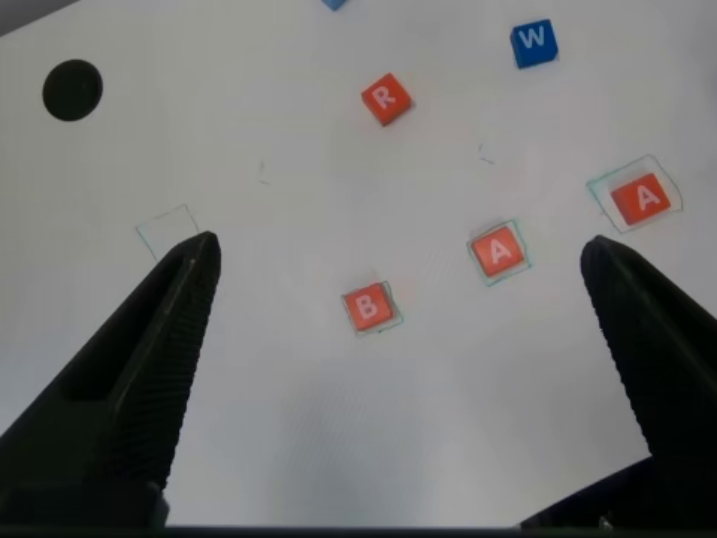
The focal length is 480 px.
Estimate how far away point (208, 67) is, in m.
0.427
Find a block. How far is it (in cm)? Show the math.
Position in the image: (387, 99)
Endpoints: (371, 111), (402, 88)
Span in pixels = sqrt((402 - 371)**2 + (111 - 88)**2) = 39 px
Actual span ~ 3.1 cm
Distance from the camera = focal length * actual span / span in pixels = 480 * 3.1 / 39 = 38.2 cm
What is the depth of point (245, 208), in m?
0.410
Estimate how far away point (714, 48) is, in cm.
38.5
